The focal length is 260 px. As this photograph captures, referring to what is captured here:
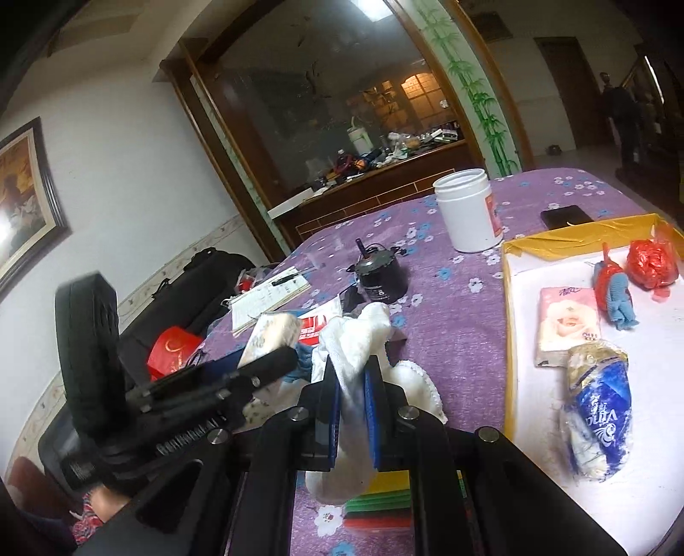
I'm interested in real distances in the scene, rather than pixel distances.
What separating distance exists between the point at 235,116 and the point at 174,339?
1.44 meters

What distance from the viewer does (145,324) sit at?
1031mm

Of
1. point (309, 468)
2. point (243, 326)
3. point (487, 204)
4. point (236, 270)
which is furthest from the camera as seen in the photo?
point (236, 270)

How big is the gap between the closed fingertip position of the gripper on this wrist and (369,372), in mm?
26

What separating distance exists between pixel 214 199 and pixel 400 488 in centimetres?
207.5

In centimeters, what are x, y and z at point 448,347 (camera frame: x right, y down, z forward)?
(9.1, 4.9, 22.0)

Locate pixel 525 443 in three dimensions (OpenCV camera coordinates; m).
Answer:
(0.111, 0.094, 0.115)

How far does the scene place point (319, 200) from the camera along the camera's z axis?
1.39 m

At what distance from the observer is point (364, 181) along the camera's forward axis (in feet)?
4.00

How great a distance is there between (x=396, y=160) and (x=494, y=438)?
4.161 feet

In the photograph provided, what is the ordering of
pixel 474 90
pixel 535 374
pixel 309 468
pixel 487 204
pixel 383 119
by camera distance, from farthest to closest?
pixel 383 119
pixel 474 90
pixel 487 204
pixel 535 374
pixel 309 468

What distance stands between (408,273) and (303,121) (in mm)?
1430

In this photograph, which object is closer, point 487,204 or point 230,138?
point 487,204

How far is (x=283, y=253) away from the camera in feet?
6.10

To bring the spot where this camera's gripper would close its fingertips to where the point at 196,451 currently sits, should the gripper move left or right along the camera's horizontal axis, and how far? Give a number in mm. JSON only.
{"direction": "left", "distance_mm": 44}

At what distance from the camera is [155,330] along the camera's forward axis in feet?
3.44

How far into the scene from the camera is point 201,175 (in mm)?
1617

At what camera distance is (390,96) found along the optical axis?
1056mm

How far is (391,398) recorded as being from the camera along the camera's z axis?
3.50 inches

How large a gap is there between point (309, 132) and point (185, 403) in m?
1.63

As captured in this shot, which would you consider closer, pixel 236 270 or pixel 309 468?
pixel 309 468

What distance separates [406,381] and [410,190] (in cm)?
119.6

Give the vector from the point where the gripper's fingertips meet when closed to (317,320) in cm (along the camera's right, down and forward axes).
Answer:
(-3.6, -0.5, 17.6)

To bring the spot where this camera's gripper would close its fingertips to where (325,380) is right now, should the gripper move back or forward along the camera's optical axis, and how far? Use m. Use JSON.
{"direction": "back", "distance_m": 0.031}

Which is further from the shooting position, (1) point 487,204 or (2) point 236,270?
(2) point 236,270

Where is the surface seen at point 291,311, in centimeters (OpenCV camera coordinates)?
(-9.6, 3.2, 44.7)

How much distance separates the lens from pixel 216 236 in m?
1.71
